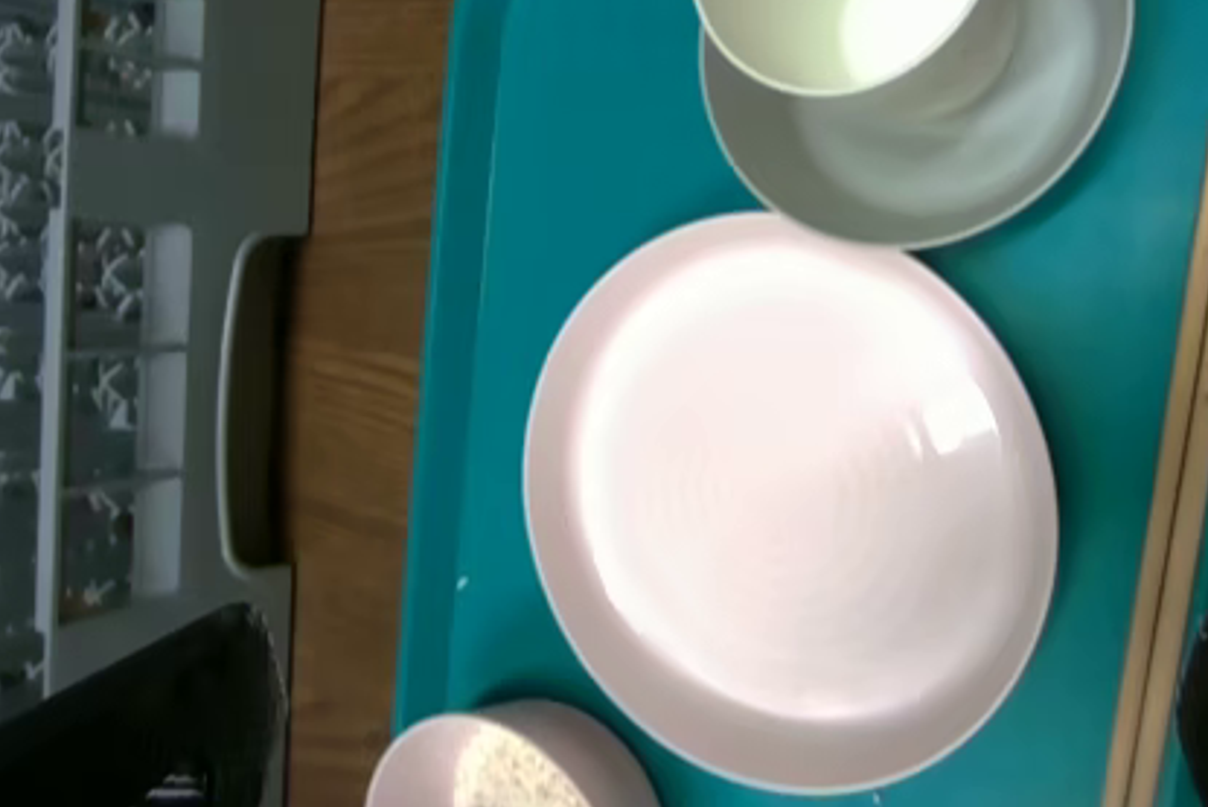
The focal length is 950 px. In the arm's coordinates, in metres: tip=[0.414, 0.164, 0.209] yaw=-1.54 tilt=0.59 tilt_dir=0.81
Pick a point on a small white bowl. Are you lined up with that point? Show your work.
Small white bowl: pixel (516, 799)
Where the gripper would land: (1020, 426)
Offset right in the picture ≈ -0.188 m
Offset up in the picture ≈ -0.157 m
Picture right, in the arm's axes = (cos(yaw), sin(yaw)) = (cos(-1.54), sin(-1.54)) = (0.031, -1.000)
Picture up, in the arm's axes = (-sin(yaw), cos(yaw)) = (1.000, 0.031)
Move = offset right × picture right + offset up × picture up = -0.188 × (0.031, -1.000) + (-0.157) × (1.000, 0.031) = (-0.163, 0.183) m
Target = tip + move = (0.414, 0.164) + (-0.163, 0.183) = (0.251, 0.347) m
Distance to move = √((-0.163)² + 0.183²) = 0.245 m
Lined up (within 0.02 m)? 0.245 ≥ 0.02, so no
